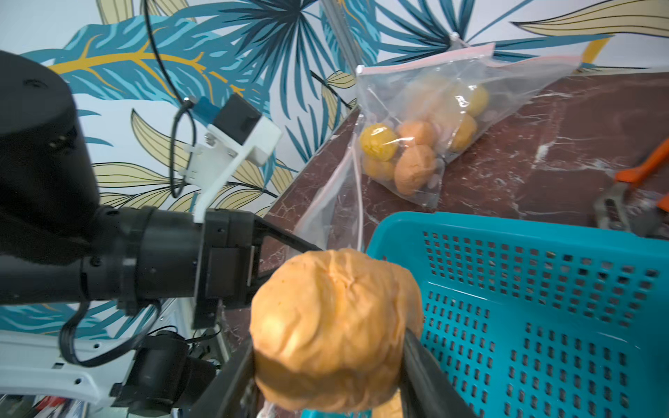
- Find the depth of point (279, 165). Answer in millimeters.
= 705
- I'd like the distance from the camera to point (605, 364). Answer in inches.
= 8.2
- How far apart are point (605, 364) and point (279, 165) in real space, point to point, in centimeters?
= 68.1
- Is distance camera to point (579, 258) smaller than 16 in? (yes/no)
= yes
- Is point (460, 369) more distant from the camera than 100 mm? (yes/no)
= no
